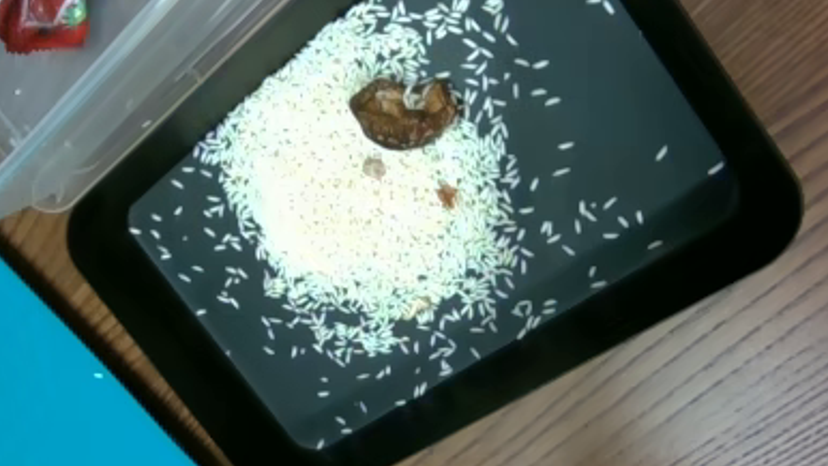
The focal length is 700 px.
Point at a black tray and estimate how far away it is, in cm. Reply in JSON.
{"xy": [279, 406], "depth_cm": 37.8}
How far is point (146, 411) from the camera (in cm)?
39.6
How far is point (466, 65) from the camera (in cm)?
29.6
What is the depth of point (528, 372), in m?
0.319
